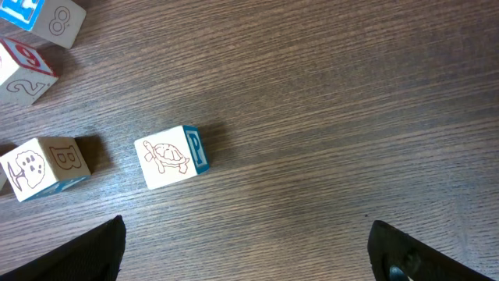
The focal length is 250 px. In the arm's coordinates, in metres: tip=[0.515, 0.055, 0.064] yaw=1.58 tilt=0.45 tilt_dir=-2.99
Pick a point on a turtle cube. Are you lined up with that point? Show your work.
Turtle cube: at (170, 151)
Where the gripper would land: (255, 194)
Offset right in the picture: about -0.047 m
Offset up in the picture: about 0.029 m
Picture right, in the arm's axes = (cos(yaw), sin(yaw)) = (cos(1.58), sin(1.58)) = (-0.009, 1.000)
Picture up, in the arm's axes = (-sin(yaw), cos(yaw)) = (-1.000, -0.009)
Move = offset right * picture right + offset up * picture up = -0.047 * (-0.009, 1.000) + 0.029 * (-1.000, -0.009) = (-0.029, -0.047) m
New position = tip + move = (0.515, 0.055) + (-0.029, -0.047) = (0.486, 0.008) m
Length of the move = sqrt((-0.029)^2 + (-0.047)^2) = 0.055 m
Lined up (within 0.02 m)? 0.055 >= 0.02, so no
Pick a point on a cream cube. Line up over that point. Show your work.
Cream cube: at (51, 18)
Where the gripper would land: (255, 194)
Offset right in the picture: about -0.128 m
Offset up in the picture: about 0.112 m
Picture right, in the arm's axes = (cos(yaw), sin(yaw)) = (cos(1.58), sin(1.58)) = (-0.009, 1.000)
Picture up, in the arm's axes = (-sin(yaw), cos(yaw)) = (-1.000, -0.009)
Move = offset right * picture right + offset up * picture up = -0.128 * (-0.009, 1.000) + 0.112 * (-1.000, -0.009) = (-0.111, -0.129) m
New position = tip + move = (0.515, 0.055) + (-0.111, -0.129) = (0.404, -0.074) m
Length of the move = sqrt((-0.111)^2 + (-0.129)^2) = 0.170 m
Lined up before moving (within 0.02 m)? 0.170 >= 0.02, so no
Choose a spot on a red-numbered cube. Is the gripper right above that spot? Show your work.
Red-numbered cube: at (28, 76)
Where the gripper would land: (255, 194)
Offset right in the picture: about -0.146 m
Offset up in the picture: about 0.076 m
Picture right, in the arm's axes = (cos(yaw), sin(yaw)) = (cos(1.58), sin(1.58)) = (-0.009, 1.000)
Picture up, in the arm's axes = (-sin(yaw), cos(yaw)) = (-1.000, -0.009)
Move = offset right * picture right + offset up * picture up = -0.146 * (-0.009, 1.000) + 0.076 * (-1.000, -0.009) = (-0.075, -0.147) m
New position = tip + move = (0.515, 0.055) + (-0.075, -0.147) = (0.440, -0.092) m
Length of the move = sqrt((-0.075)^2 + (-0.147)^2) = 0.165 m
Lined up (within 0.02 m)? 0.165 >= 0.02, so no
